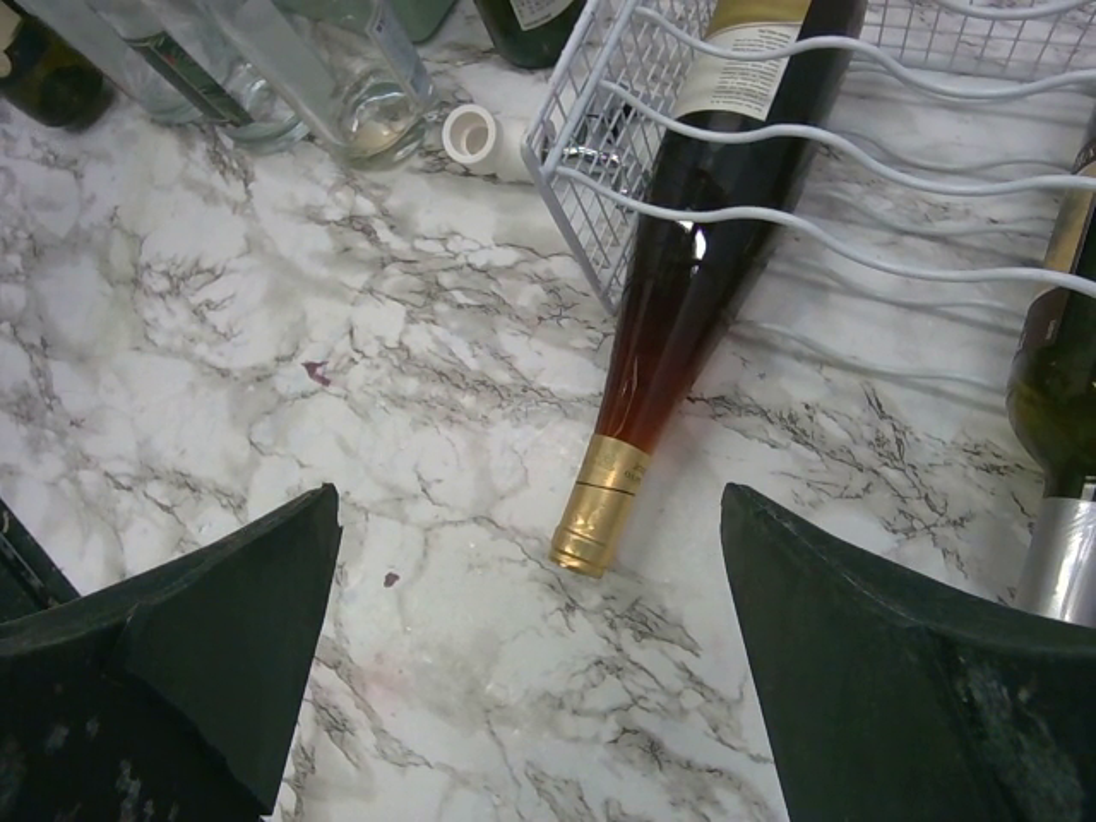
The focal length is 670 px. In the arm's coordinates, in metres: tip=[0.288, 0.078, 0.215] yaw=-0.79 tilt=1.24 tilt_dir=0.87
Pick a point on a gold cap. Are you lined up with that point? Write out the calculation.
Gold cap: pixel (613, 466)
Going straight down, the gripper lands at: (656, 592)
Error right in the image ≈ -0.008 m
Error up in the image ≈ 0.052 m
Image right, in the arm's axes = (cos(yaw), sin(yaw)) = (cos(-0.79), sin(-0.79)) = (0.704, -0.710)
Image up, in the arm's axes = (-sin(yaw), cos(yaw)) = (0.710, 0.704)
Move = error right · image right + error up · image up = -0.008 · (0.704, -0.710) + 0.052 · (0.710, 0.704) = (0.031, 0.042) m
New position = tip + move = (0.288, 0.078) + (0.031, 0.042) = (0.319, 0.120) m
Length of the move = √(0.031² + 0.042²) = 0.052 m
Lined up (within 0.02 m)? 0.052 ≥ 0.02, so no
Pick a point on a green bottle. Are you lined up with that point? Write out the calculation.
Green bottle: pixel (531, 29)
Going straight down, the gripper lands at: (656, 592)
Error right in the image ≈ -0.047 m
Error up in the image ≈ 0.342 m
Image right, in the arm's axes = (cos(yaw), sin(yaw)) = (cos(-0.79), sin(-0.79)) = (0.704, -0.710)
Image up, in the arm's axes = (-sin(yaw), cos(yaw)) = (0.710, 0.704)
Move = error right · image right + error up · image up = -0.047 · (0.704, -0.710) + 0.342 · (0.710, 0.704) = (0.210, 0.274) m
New position = tip + move = (0.288, 0.078) + (0.210, 0.274) = (0.498, 0.352) m
Length of the move = √(0.210² + 0.274²) = 0.345 m
Lined up (within 0.02 m)? 0.345 ≥ 0.02, so no
